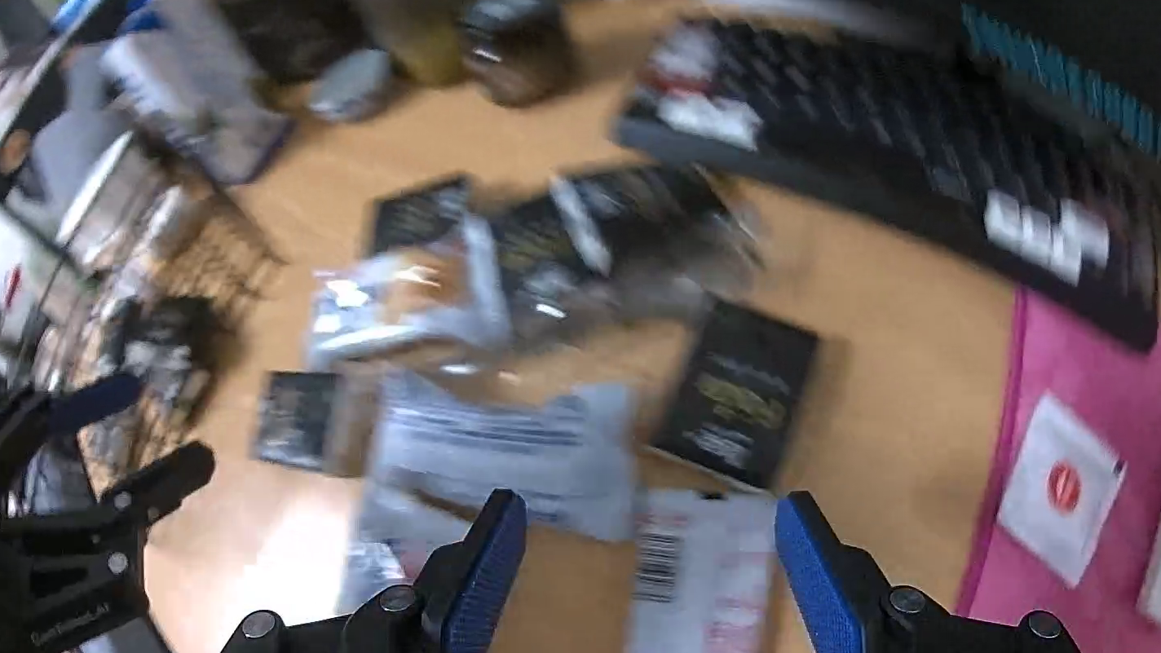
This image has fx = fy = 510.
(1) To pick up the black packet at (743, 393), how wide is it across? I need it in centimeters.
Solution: I'd say 4.4 cm.
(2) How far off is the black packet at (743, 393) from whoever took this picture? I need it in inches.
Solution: 6.8 in.
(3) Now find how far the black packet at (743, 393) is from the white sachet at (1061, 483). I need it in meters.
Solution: Close to 0.146 m.
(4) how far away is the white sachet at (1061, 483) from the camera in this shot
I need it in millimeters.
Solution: The white sachet at (1061, 483) sits about 153 mm away.
